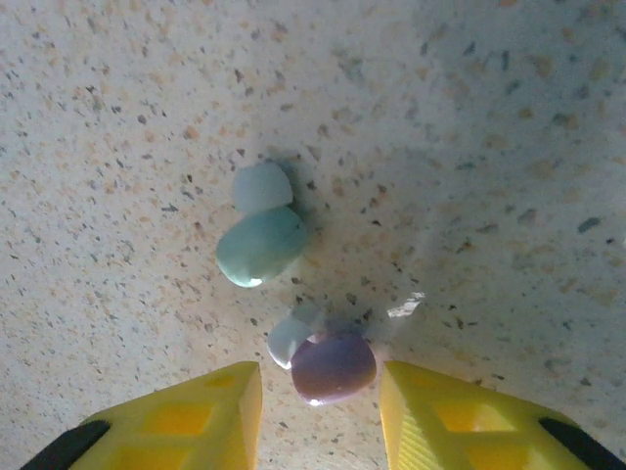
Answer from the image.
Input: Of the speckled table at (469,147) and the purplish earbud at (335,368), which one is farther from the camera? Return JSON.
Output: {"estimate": "purplish earbud"}
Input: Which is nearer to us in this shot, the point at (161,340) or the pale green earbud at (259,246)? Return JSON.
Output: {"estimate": "pale green earbud at (259,246)"}
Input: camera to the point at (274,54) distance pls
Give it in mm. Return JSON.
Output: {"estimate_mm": 71}
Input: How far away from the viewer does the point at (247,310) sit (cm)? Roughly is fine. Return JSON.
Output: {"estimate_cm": 10}
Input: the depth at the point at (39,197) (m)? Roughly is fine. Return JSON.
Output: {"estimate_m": 0.12}
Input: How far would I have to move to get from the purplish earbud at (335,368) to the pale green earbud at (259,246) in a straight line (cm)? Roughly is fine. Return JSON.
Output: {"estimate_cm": 3}
